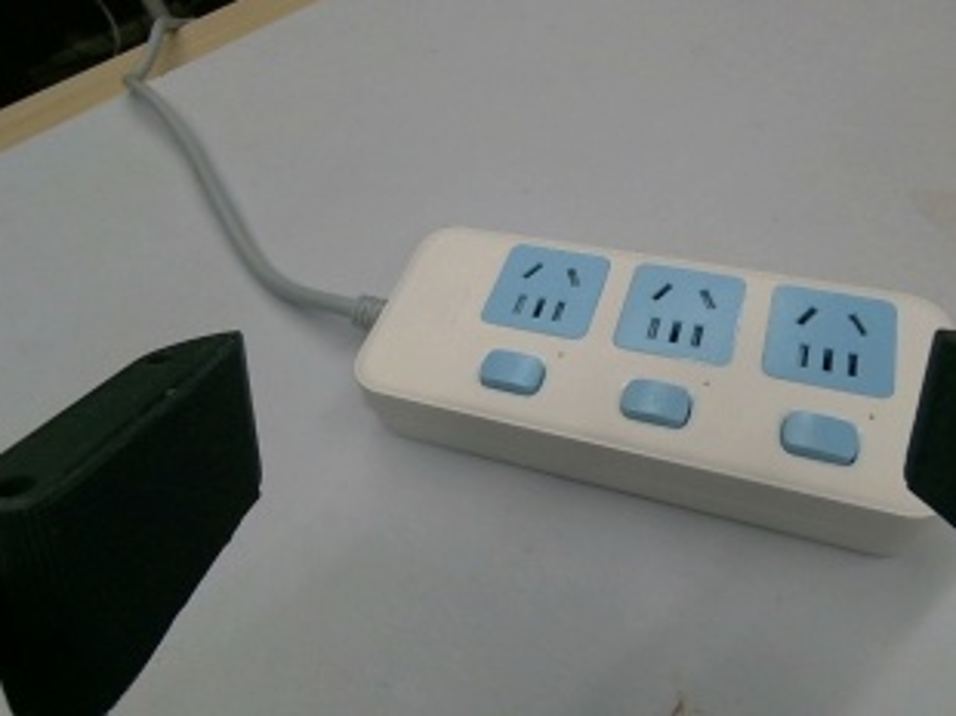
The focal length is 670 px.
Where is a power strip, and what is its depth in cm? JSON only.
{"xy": [698, 384], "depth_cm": 18.5}
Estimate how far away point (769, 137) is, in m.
0.287
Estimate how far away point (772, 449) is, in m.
0.172
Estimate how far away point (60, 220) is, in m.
0.316
